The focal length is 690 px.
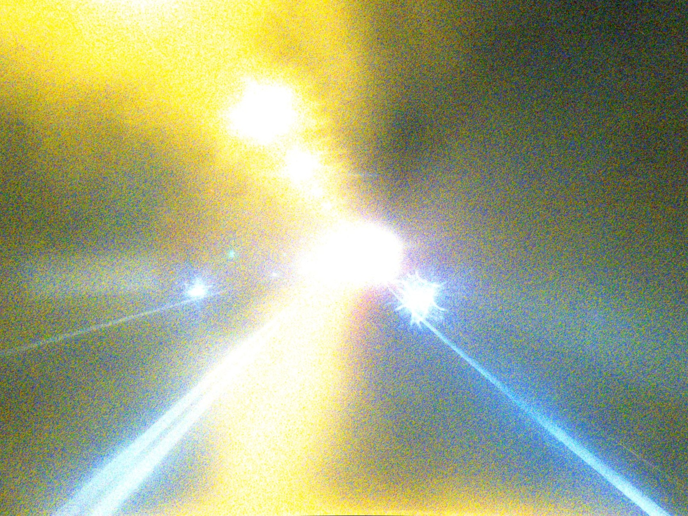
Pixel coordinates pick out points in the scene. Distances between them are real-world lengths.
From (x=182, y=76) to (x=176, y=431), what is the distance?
9859mm

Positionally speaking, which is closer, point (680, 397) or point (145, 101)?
point (680, 397)

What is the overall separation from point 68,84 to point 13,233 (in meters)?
6.89

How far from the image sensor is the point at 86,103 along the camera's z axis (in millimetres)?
16459

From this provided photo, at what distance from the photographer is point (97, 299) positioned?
67.9 ft

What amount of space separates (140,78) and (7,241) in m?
7.38

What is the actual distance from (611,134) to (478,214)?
10068 mm

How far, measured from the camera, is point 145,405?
6.72 meters

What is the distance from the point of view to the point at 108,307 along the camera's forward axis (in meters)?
19.7

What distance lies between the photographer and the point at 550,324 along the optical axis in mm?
11764

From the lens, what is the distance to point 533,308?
1315 cm

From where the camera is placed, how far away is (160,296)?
74.7 feet

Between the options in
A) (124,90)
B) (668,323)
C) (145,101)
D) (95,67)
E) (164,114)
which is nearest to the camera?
(668,323)

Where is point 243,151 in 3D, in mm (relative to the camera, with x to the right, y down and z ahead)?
(-3612, -3634, 24923)

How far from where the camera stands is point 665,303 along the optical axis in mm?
7839

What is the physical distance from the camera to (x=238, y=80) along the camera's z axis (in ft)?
48.7

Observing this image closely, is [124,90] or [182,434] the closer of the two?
[182,434]

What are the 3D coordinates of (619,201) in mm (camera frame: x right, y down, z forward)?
(3767, -733, 9427)

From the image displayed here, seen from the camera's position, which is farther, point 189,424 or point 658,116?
point 658,116

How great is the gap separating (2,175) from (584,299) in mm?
15317

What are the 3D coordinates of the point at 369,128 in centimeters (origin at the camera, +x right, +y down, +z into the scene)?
(75, -364, 2050)

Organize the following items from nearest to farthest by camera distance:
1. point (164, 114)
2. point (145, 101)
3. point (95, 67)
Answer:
point (95, 67)
point (145, 101)
point (164, 114)

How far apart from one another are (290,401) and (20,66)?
9647 millimetres
